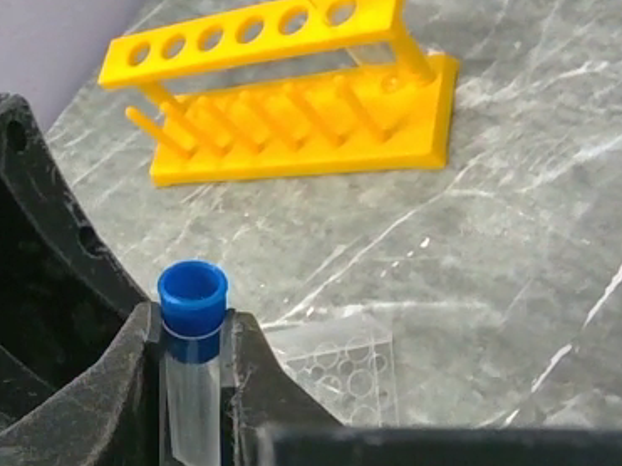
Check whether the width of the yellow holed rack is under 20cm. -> Yes
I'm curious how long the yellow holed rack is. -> 22.9cm
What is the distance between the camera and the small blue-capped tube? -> 14.2cm
